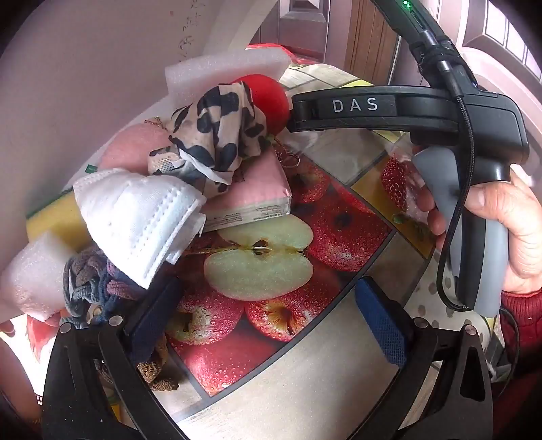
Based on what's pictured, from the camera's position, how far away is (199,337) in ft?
0.31

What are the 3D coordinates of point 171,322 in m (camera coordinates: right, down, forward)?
(-0.054, 0.057, 0.098)

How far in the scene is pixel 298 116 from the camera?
93 mm

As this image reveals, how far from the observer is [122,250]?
0.07m

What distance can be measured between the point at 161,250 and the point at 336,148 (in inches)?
6.28

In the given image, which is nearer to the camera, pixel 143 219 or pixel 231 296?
pixel 143 219

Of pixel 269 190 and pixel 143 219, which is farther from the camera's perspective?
pixel 269 190

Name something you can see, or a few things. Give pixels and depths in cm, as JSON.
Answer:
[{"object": "fruit-print tablecloth", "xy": [339, 159], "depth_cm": 16.1}, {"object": "cow-print cloth", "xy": [213, 132], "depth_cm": 8.9}, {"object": "white face mask", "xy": [142, 220], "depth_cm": 7.3}, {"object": "pink tissue pack", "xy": [257, 193], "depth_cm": 11.3}, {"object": "red plush toy", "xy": [268, 95], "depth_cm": 11.2}]

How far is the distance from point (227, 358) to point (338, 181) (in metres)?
0.14

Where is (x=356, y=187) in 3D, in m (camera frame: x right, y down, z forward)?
(0.067, -0.026, 0.146)

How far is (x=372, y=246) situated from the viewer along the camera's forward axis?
0.12 meters

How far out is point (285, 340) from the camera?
3.74 inches

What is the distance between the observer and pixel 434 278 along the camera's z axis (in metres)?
0.11

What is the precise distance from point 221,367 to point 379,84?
0.52 metres

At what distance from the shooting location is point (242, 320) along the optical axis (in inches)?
3.96

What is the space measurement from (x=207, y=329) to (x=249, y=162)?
0.324 ft

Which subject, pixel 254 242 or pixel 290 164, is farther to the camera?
pixel 290 164

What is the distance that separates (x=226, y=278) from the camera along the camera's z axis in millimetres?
112
